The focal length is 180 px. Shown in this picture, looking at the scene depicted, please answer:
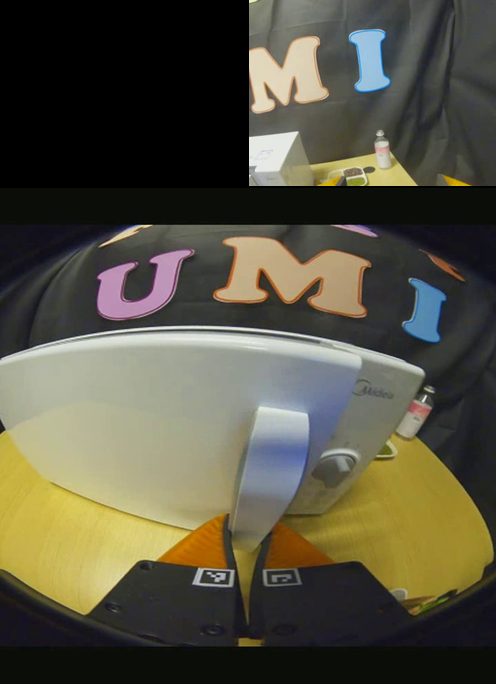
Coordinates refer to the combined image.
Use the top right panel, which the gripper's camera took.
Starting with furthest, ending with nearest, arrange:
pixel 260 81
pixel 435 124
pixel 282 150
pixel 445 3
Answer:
pixel 435 124 → pixel 445 3 → pixel 260 81 → pixel 282 150

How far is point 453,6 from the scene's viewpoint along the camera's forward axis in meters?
0.763

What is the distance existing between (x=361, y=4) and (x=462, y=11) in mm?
476

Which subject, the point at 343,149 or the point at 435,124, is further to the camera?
the point at 435,124

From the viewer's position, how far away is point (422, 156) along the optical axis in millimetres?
936

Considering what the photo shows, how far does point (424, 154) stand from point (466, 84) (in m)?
0.502

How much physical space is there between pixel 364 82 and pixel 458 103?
18.24 inches

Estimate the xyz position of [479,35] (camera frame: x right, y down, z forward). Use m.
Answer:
(0.446, -0.291, 0.628)

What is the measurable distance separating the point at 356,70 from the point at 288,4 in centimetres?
48.0

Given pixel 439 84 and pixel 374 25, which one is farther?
pixel 439 84

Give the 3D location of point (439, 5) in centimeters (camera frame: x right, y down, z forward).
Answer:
(31.4, -49.5, 74.3)

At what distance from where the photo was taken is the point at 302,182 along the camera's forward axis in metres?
0.491

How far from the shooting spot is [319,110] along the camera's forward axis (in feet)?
2.491

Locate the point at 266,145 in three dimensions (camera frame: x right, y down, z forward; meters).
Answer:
(-0.380, 0.197, 0.523)

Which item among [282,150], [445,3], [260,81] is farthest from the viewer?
[445,3]

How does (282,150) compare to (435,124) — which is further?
(435,124)

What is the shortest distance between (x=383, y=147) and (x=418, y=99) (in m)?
0.327

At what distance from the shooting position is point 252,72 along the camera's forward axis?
65.2 cm

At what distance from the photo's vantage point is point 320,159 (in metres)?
0.799

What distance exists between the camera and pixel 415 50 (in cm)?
78.1

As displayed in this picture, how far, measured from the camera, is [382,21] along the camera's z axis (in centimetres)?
73.9

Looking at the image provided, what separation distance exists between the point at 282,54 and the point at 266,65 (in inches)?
3.45

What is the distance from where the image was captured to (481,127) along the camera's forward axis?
26.26 inches
